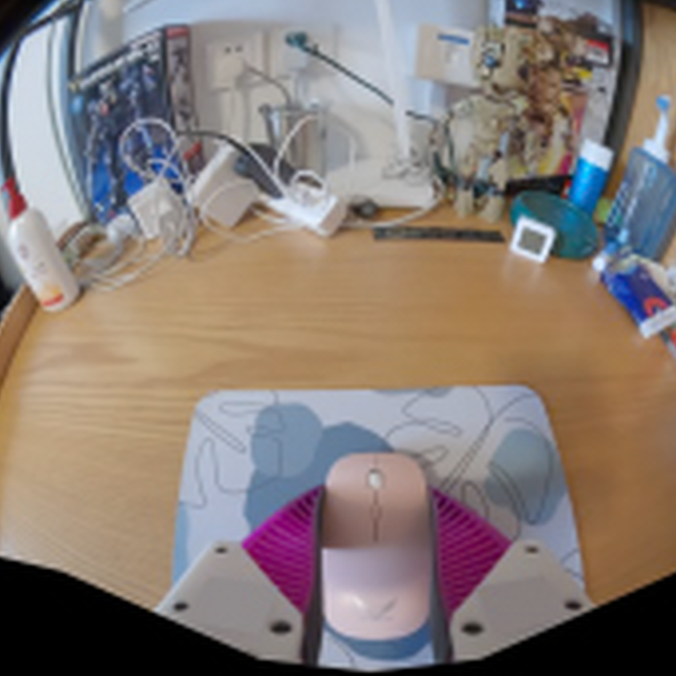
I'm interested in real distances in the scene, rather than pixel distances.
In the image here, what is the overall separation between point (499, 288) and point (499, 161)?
180 millimetres

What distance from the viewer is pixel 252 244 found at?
38.6 centimetres

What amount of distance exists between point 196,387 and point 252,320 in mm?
80

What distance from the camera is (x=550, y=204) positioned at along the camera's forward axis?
1.271 feet

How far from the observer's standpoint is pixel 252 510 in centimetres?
19.7

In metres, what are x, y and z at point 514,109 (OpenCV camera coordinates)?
(0.191, -0.265, 0.290)

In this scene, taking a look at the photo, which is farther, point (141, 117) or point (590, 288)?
point (141, 117)

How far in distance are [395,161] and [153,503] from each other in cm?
49.3

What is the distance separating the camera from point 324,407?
0.245m

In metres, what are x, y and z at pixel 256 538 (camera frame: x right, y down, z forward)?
(-0.030, 0.068, 0.103)

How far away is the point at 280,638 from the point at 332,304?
276 mm

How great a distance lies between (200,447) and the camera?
22.8 centimetres

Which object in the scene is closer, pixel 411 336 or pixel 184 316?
pixel 411 336

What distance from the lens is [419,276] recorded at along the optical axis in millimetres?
334

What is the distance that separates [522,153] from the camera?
37.4 cm

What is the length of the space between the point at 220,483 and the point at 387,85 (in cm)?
51.5

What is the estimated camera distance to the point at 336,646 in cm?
13.7

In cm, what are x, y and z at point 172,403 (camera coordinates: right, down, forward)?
(-13.4, 5.0, 25.3)

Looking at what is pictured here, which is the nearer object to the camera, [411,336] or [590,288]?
[411,336]

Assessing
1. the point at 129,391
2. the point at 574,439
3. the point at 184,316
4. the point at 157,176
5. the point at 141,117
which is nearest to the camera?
the point at 574,439

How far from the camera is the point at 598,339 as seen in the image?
0.885 ft

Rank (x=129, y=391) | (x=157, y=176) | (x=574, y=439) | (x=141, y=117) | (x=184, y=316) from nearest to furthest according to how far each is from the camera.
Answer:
(x=574, y=439)
(x=129, y=391)
(x=184, y=316)
(x=141, y=117)
(x=157, y=176)

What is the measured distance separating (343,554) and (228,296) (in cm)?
26.4
